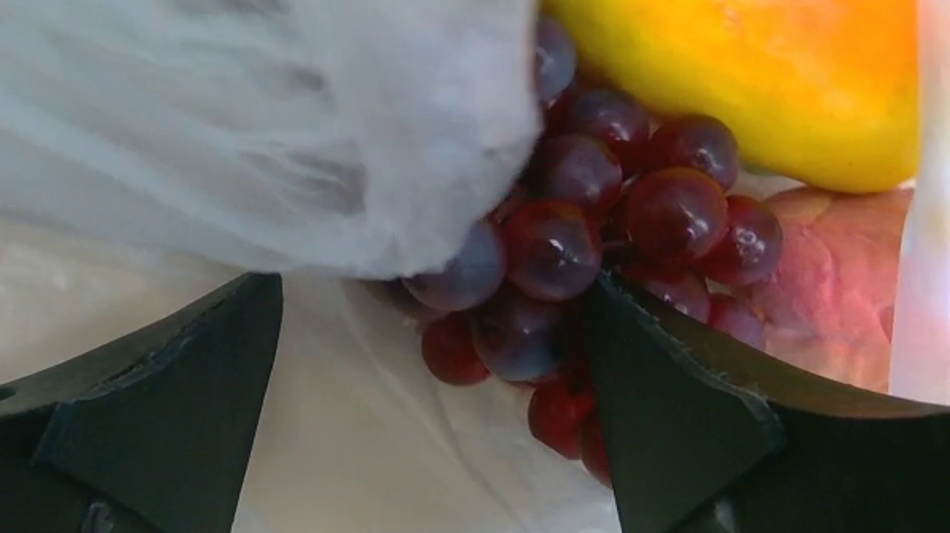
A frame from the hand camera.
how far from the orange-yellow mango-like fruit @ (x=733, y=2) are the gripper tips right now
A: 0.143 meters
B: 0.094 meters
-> B
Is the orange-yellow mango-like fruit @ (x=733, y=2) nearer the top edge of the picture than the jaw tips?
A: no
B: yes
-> B
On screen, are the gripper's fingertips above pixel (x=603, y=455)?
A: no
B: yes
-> B
